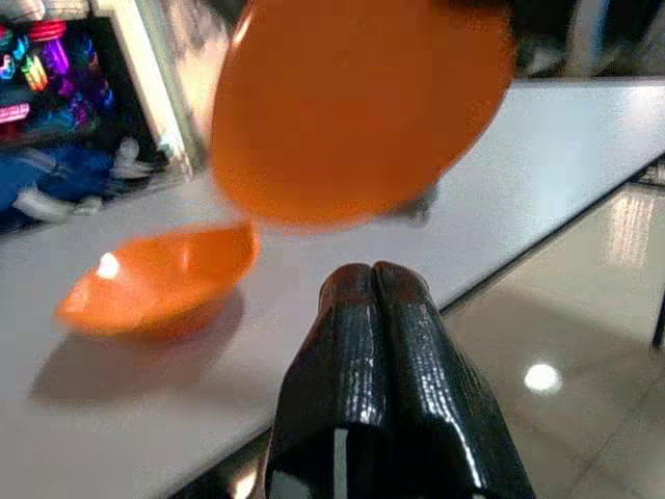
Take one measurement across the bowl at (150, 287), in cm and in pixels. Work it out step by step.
Real span ≈ 17.3 cm
Edge pixels: (61, 301), (246, 273)
Span in pixels = √((246 − 61)² + (301 − 273)²) = 187 px
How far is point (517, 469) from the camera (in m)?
0.06
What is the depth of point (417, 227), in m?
0.50
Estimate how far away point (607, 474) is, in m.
0.85
